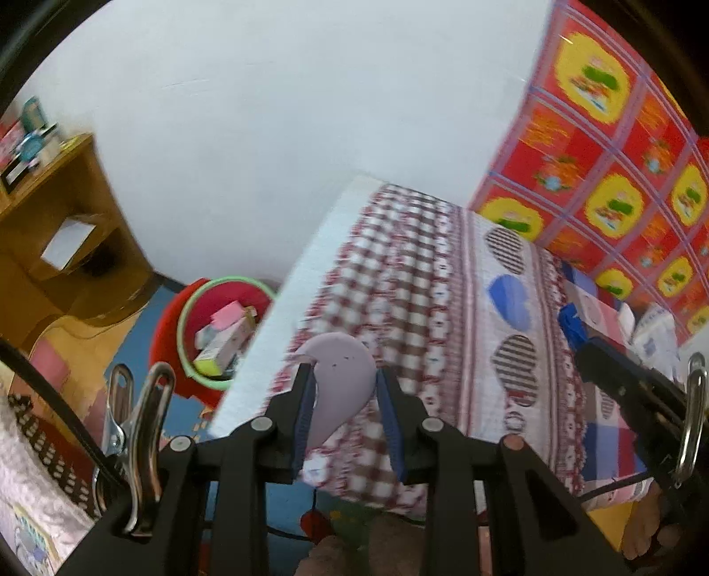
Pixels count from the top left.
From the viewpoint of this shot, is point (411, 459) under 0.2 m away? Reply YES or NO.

YES

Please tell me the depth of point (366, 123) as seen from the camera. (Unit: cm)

32.3

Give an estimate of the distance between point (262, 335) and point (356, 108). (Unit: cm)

31.9

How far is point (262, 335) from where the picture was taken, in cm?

23.6

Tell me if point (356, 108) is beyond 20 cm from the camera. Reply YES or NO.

YES

